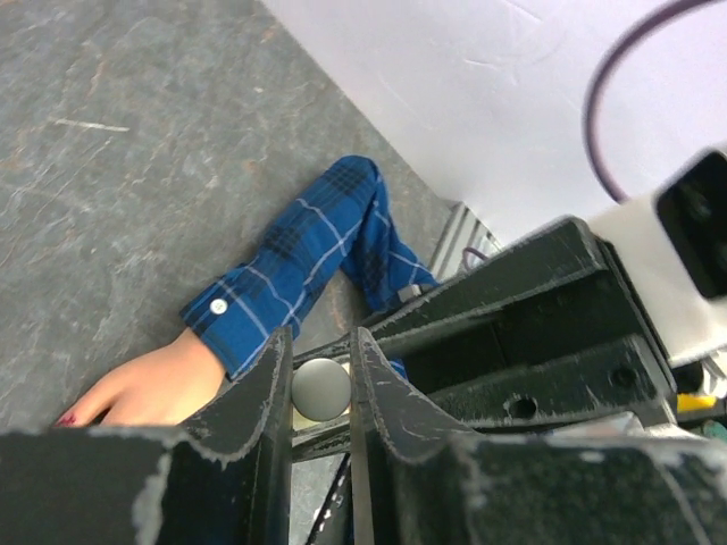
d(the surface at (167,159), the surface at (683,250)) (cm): 44.4
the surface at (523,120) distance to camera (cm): 71.8
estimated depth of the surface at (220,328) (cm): 38.9
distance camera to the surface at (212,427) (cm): 7.4
